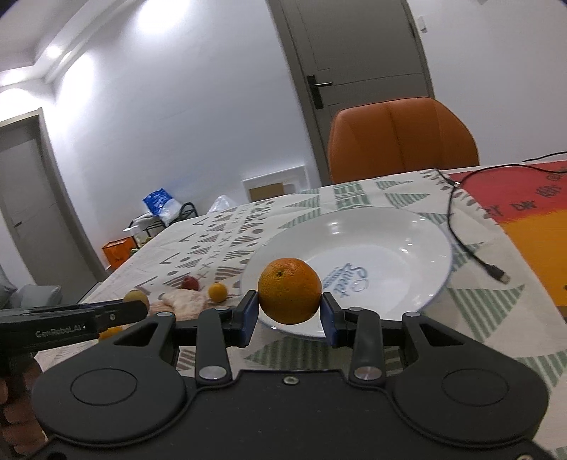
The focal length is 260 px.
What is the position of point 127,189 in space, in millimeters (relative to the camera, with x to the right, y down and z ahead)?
(-1509, -408, 2088)

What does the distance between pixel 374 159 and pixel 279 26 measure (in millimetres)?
1340

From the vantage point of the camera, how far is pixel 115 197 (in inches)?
84.70

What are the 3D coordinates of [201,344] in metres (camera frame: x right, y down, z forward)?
(-0.026, 0.032, 0.069)

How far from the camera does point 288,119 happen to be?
165.9 centimetres

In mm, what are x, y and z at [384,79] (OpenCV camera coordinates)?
(608, -1005, 1434)

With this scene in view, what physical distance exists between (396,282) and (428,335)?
177 millimetres

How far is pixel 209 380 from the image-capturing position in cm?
5.3

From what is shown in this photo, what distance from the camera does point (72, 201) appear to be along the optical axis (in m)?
2.080

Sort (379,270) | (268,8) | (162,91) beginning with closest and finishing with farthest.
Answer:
(379,270) < (268,8) < (162,91)

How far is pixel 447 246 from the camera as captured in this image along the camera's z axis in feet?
0.700

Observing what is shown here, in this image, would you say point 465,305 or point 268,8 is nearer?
point 465,305

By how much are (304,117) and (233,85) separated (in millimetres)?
546

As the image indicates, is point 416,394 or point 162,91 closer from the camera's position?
point 416,394

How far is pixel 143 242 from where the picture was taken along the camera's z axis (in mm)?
2163

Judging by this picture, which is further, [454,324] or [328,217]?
[328,217]

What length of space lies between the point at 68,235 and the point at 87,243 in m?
0.272

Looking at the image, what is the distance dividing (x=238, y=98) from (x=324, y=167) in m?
0.772

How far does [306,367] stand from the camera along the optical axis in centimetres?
19.3

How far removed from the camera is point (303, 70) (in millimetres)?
1488

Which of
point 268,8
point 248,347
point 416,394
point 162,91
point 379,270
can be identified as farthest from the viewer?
point 162,91

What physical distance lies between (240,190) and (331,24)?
137.3cm

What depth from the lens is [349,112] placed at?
0.759 metres
